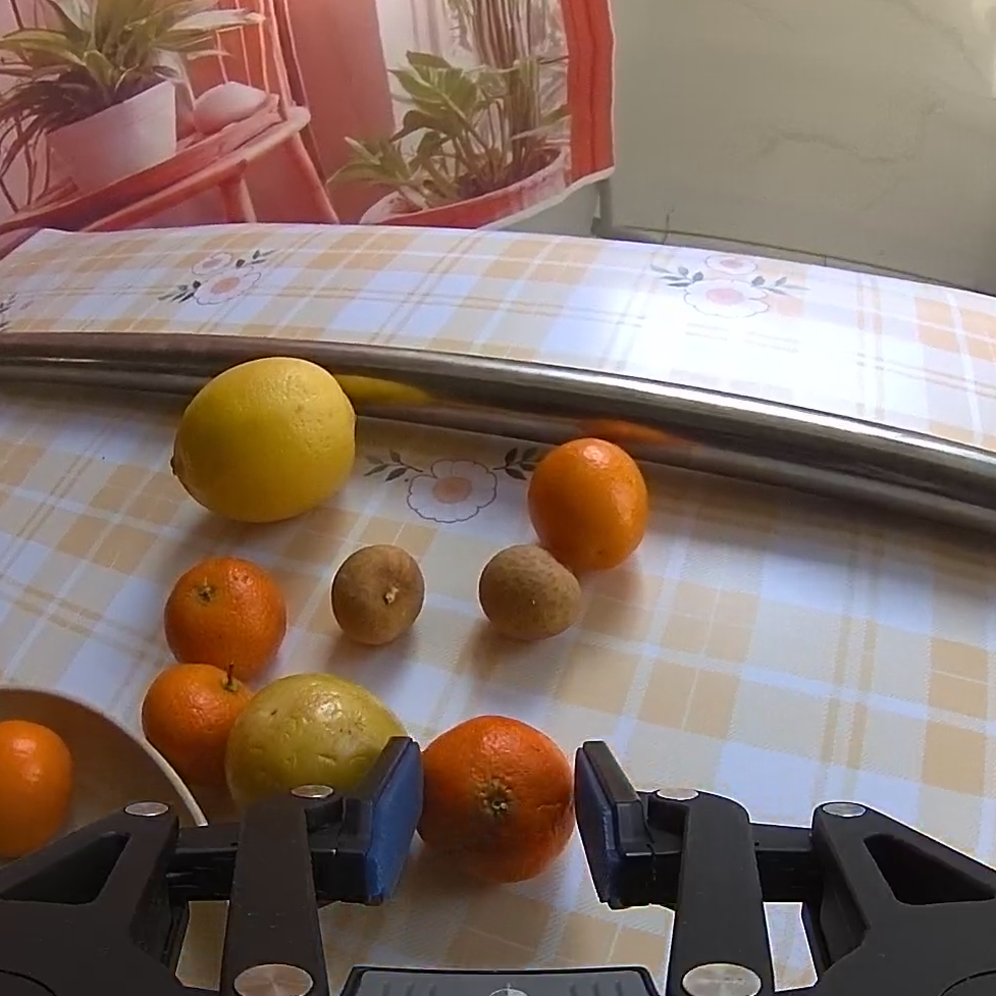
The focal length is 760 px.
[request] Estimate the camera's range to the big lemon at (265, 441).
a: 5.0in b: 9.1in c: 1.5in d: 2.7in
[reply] b
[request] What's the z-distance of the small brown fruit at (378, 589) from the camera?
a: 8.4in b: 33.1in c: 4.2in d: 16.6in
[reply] a
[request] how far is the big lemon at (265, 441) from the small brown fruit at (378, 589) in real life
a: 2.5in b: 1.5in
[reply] a
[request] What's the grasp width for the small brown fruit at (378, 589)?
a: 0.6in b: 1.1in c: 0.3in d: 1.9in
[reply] b
